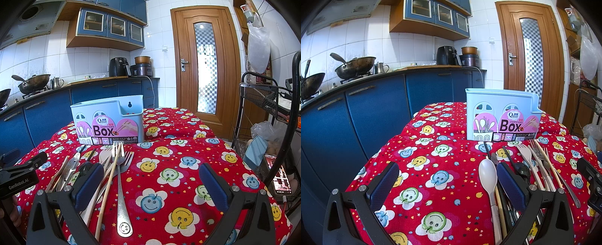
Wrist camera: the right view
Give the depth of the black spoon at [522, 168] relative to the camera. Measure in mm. 151 mm
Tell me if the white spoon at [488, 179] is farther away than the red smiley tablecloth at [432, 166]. no
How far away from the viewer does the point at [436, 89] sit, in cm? 87.2 cm
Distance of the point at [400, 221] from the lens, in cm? 9.8 cm
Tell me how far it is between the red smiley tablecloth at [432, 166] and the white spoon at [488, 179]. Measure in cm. 9.4 cm
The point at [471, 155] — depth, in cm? 20.8 cm
